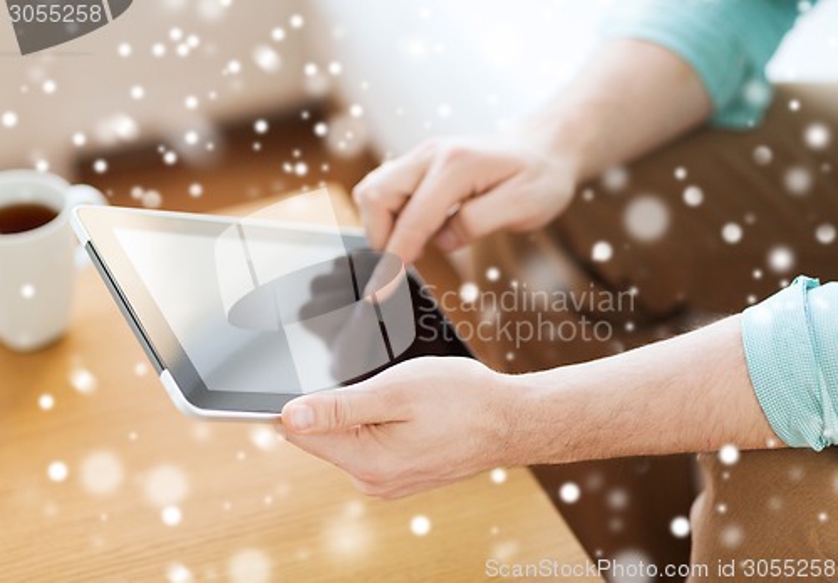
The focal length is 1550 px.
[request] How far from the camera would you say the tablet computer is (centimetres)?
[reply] ~87 cm.
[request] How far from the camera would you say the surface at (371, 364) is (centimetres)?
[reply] ~85 cm.
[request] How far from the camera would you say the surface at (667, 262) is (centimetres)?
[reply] ~103 cm.
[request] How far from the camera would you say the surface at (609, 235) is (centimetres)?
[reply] ~105 cm.
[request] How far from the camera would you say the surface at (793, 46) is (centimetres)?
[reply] ~110 cm.
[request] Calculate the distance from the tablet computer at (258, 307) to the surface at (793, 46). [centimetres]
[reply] ~46 cm.
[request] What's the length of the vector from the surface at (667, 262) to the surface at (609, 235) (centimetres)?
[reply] ~5 cm.
